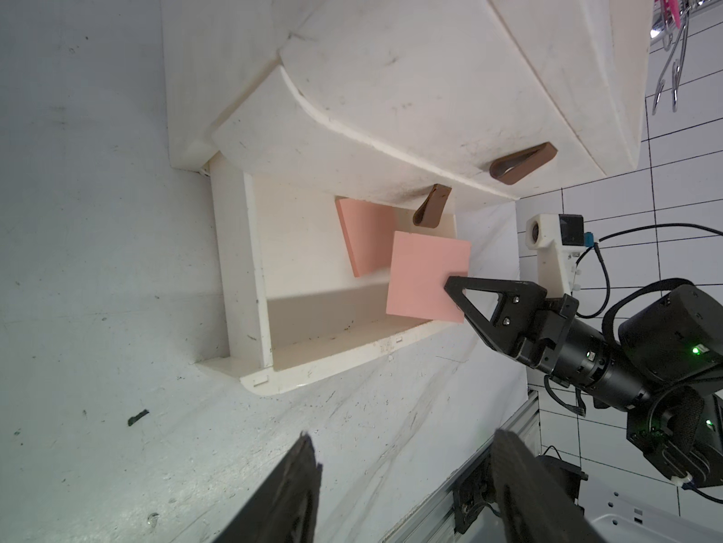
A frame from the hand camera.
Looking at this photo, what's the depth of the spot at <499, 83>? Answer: About 112 millimetres.
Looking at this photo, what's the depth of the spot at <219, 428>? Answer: About 242 millimetres.
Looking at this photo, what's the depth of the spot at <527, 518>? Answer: About 67 millimetres.
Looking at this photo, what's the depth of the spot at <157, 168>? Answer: About 227 millimetres.
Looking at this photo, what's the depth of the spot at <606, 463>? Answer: About 593 millimetres.
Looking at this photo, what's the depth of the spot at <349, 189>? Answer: About 233 millimetres.
